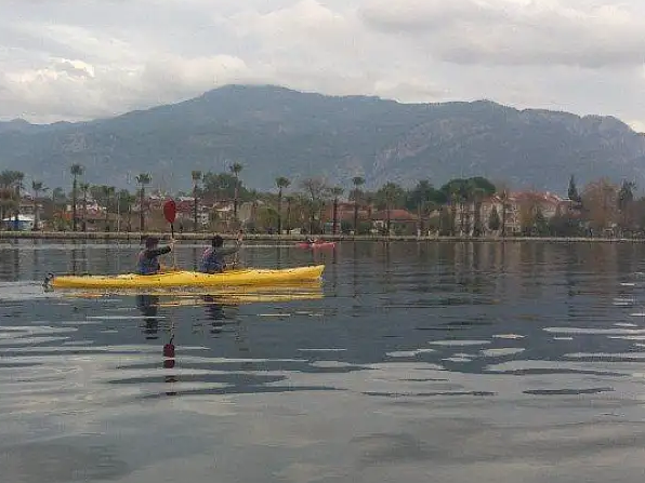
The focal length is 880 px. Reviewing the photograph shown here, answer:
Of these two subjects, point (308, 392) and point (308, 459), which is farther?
point (308, 392)

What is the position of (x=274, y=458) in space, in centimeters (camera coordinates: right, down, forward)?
(-53, 238, 962)

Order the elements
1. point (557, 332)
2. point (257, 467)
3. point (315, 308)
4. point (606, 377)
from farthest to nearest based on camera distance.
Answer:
1. point (315, 308)
2. point (557, 332)
3. point (606, 377)
4. point (257, 467)

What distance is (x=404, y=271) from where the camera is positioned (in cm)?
5184

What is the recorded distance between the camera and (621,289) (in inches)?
1535

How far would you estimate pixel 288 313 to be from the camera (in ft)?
82.3

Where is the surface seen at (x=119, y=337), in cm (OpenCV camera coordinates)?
(-451, 215, 1927)

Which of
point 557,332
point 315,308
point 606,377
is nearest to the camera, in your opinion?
point 606,377

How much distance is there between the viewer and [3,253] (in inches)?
2739

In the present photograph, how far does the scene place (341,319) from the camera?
2418 centimetres

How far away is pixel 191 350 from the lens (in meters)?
17.5

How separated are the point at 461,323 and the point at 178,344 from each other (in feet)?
28.1

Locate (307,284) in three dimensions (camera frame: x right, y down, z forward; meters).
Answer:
(-0.60, 1.74, 35.37)

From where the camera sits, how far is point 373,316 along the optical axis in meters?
25.3

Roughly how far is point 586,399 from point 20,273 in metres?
35.4

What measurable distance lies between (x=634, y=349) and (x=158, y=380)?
10.5 m

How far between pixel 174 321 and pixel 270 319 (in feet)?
8.62

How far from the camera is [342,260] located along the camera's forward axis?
6605cm

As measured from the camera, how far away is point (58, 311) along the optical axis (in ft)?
81.1

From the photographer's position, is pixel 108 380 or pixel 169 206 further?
pixel 169 206

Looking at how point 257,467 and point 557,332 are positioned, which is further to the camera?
point 557,332

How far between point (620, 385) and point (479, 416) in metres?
3.86

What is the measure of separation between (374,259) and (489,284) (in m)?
29.2
